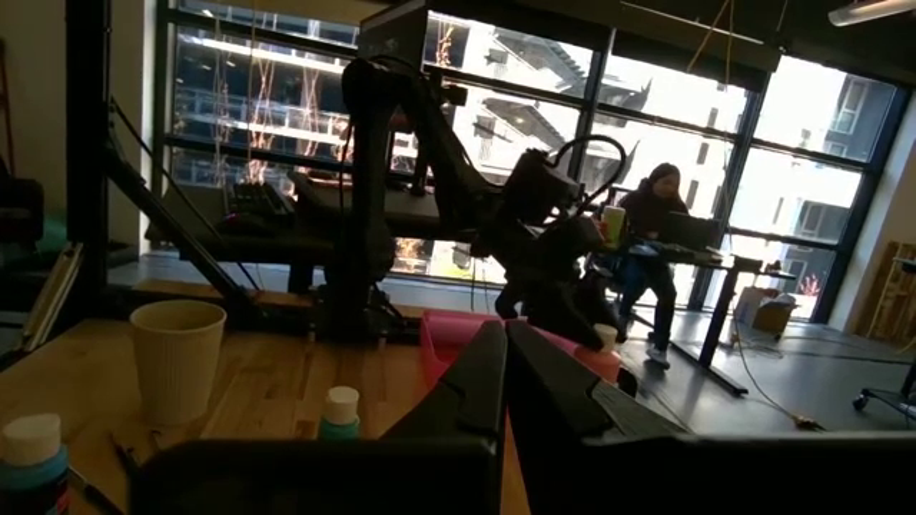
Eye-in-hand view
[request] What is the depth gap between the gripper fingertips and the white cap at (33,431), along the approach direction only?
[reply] Roughly 0.136 metres ahead of the tips.
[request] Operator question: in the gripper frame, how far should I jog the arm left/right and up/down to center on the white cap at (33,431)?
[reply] Shift 0.281 metres left and 0.147 metres down.
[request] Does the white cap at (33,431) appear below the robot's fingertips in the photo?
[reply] Yes.
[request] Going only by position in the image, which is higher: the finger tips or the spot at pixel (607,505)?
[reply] The finger tips are higher in the image.
